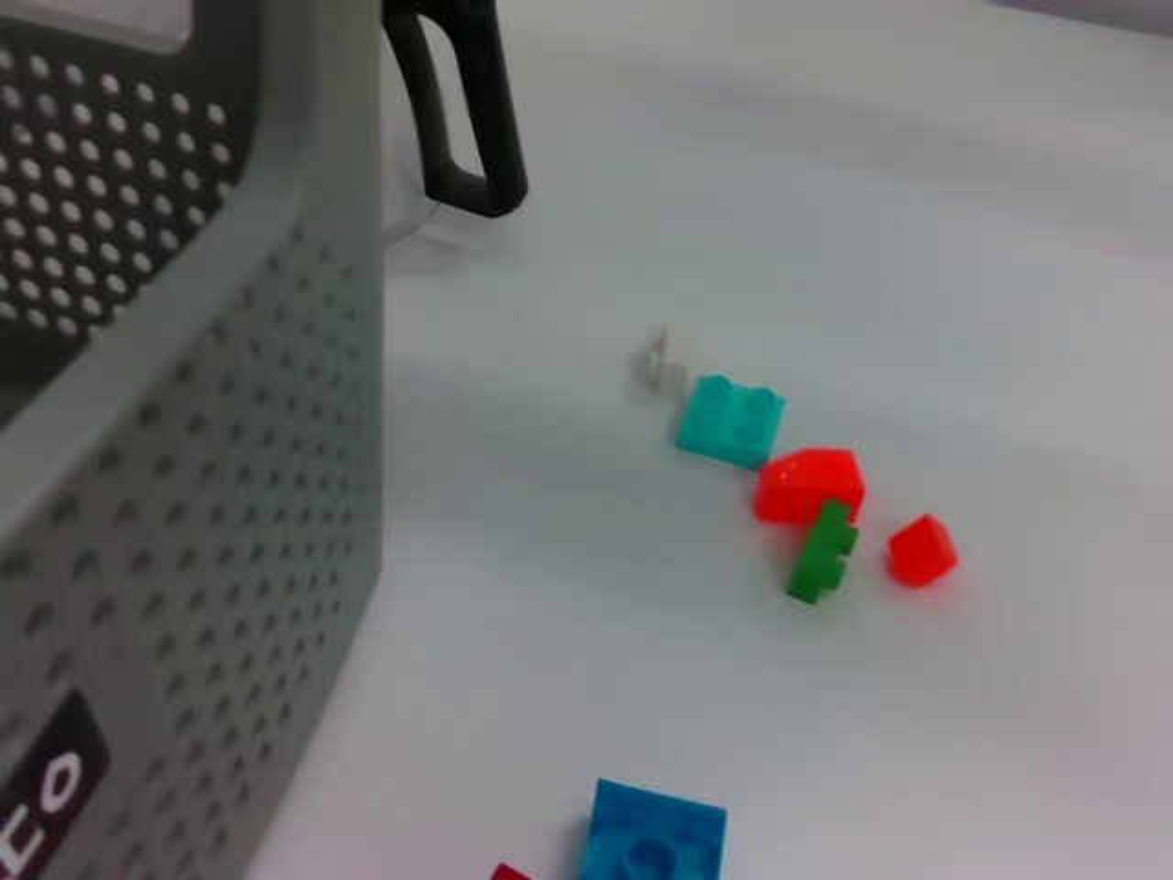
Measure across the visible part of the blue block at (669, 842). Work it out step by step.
Physical span ≈ 3.1 cm
Endpoints: (589, 829), (722, 851)
Span in pixels = √((722 − 589)² + (851 − 829)²) = 135 px
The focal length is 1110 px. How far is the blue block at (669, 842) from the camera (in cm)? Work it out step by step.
Distance from the camera = focal length × physical span / span in pixels = 1110 × 3.1 / 135 = 25.5 cm
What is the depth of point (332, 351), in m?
0.225
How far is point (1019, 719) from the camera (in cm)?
30.6
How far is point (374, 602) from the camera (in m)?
0.315
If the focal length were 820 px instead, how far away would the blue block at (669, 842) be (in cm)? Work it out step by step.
Distance from the camera = focal length × physical span / span in pixels = 820 × 3.1 / 135 = 18.8 cm
